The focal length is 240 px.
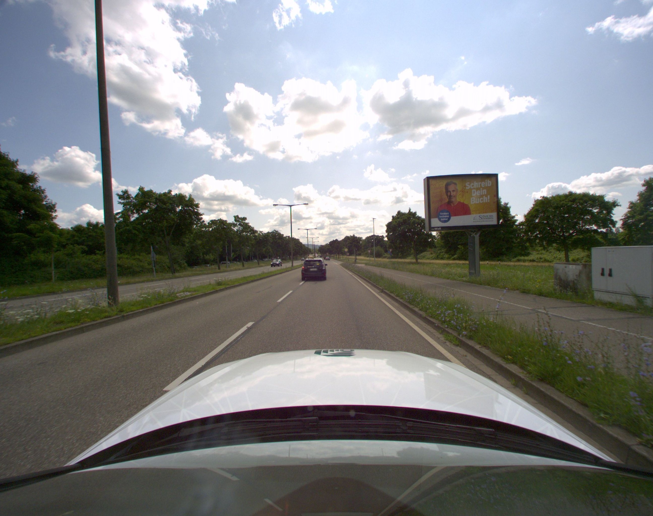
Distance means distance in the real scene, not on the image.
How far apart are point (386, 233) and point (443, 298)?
147 feet

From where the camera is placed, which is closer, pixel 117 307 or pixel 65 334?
pixel 65 334

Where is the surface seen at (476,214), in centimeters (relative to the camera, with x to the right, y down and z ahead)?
(755, -216, 1273)

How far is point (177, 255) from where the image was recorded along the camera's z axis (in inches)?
1617

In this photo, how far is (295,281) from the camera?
1686cm

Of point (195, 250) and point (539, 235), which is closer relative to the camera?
point (539, 235)

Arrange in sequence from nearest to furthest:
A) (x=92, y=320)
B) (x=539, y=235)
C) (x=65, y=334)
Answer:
(x=65, y=334)
(x=92, y=320)
(x=539, y=235)

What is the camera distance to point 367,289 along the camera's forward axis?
1186 centimetres

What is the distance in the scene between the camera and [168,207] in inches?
1046

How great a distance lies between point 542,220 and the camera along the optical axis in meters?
33.2

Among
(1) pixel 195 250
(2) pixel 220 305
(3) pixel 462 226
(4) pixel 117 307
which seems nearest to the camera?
(4) pixel 117 307

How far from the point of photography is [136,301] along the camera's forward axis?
24.4 feet

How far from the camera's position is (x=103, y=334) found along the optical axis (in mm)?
5157

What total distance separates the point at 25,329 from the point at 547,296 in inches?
490

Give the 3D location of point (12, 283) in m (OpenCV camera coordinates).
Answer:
(-24.28, 2.01, 18.63)

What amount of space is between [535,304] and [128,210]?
34143 millimetres

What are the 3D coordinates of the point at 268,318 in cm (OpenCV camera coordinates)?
(-156, 154, 613)

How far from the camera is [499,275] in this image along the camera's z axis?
35.5 ft

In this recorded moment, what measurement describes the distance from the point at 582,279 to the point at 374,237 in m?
38.7

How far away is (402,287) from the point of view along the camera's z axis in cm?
890

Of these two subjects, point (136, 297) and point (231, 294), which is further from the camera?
point (231, 294)

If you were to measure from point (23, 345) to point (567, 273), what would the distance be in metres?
12.4

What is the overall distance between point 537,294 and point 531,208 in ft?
126
